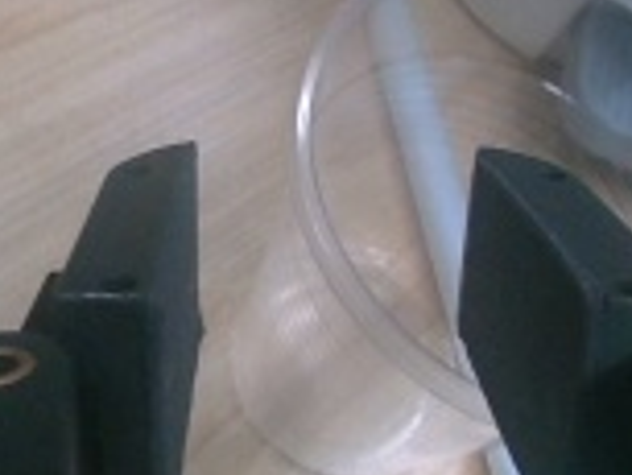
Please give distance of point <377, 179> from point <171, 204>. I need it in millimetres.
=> Around 131 millimetres
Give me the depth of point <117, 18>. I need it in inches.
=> Around 8.6 inches
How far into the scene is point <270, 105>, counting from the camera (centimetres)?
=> Around 22.1 centimetres
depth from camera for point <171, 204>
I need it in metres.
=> Around 0.093 metres
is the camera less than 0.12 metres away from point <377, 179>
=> No
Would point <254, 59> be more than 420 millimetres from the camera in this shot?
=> No
